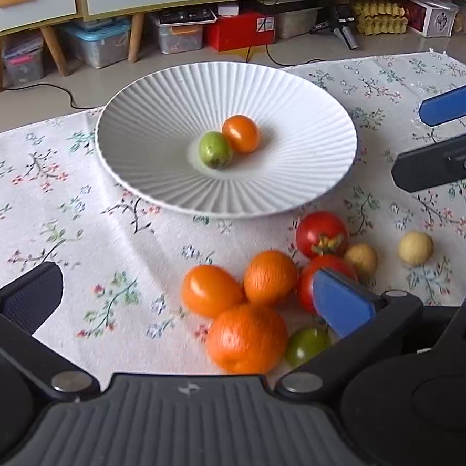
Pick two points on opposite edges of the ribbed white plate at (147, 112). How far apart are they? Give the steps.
Physical size ≈ 20.2 cm
Opposite edges: (94, 140), (357, 140)
Size in pixels = 357 - 94 = 263 px
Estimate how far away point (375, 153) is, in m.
0.34
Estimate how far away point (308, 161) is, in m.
0.29
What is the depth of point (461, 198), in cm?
29.3
